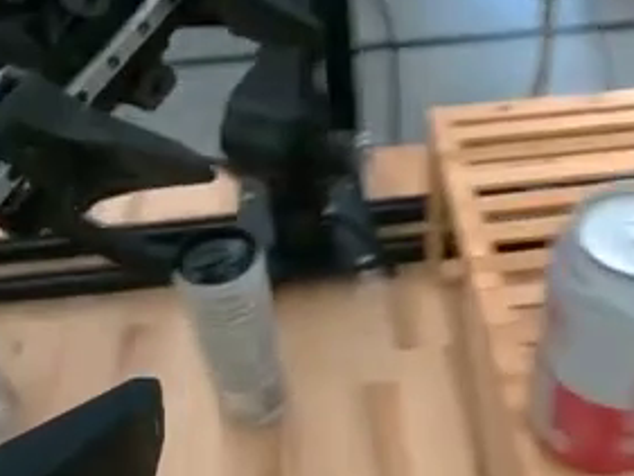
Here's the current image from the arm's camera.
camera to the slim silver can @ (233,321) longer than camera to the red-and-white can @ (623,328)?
yes
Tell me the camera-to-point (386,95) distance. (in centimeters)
240.1
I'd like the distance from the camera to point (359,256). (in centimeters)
64.3
